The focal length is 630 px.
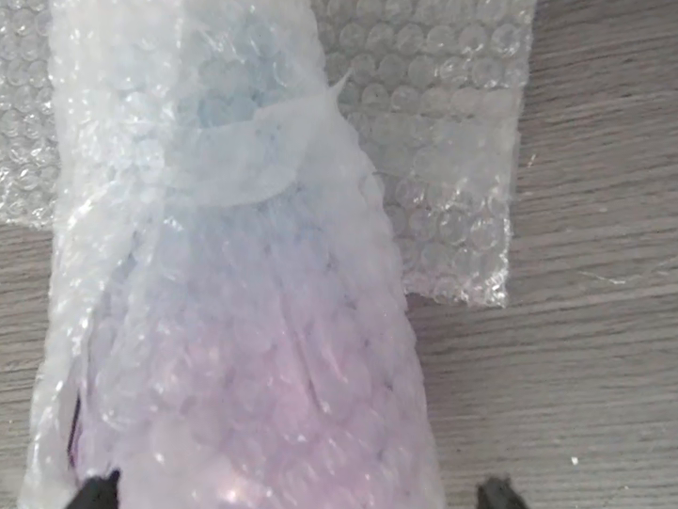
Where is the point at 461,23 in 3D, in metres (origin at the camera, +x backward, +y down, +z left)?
(-0.194, -0.068, -0.038)

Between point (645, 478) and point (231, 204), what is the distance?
0.15m

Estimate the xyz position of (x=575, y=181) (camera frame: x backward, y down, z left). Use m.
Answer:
(-0.197, -0.022, -0.072)

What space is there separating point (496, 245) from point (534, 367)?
3.7 centimetres

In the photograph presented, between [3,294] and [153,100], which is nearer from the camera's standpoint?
[153,100]

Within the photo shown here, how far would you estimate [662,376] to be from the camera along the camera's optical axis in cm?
19.9

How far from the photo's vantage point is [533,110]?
196mm

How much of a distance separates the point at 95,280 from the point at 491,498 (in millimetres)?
89

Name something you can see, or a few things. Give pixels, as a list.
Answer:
- vase (266, 408)

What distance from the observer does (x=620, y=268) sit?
0.20 meters

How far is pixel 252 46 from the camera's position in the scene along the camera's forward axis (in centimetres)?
13.9

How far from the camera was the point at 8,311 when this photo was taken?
24.9 centimetres

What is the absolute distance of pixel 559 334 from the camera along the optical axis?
204 mm

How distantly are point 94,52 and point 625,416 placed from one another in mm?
179

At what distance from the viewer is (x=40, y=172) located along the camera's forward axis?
0.23m

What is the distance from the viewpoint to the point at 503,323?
0.677ft
